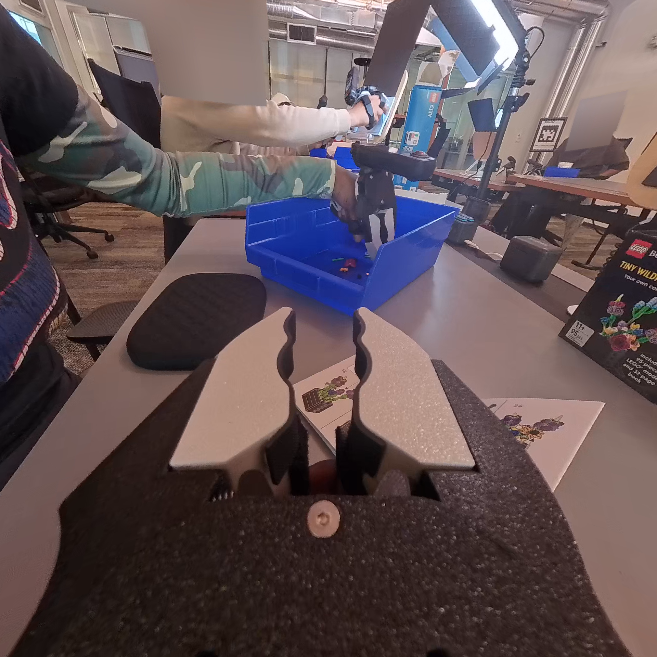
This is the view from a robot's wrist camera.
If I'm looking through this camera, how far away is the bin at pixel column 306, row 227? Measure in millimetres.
Roughly 473mm.
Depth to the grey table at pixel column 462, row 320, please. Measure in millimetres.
Roughly 370mm.
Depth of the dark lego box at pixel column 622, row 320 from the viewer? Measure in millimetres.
Roughly 287mm.
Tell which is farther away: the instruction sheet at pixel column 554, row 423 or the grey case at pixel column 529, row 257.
The grey case.
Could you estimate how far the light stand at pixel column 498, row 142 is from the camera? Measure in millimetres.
Roughly 812mm.
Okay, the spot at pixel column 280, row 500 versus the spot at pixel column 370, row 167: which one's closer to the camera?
The spot at pixel column 280, row 500.
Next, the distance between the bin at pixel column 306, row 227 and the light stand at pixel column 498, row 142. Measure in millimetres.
Roughly 739mm.
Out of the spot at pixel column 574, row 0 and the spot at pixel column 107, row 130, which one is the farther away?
The spot at pixel column 574, row 0.
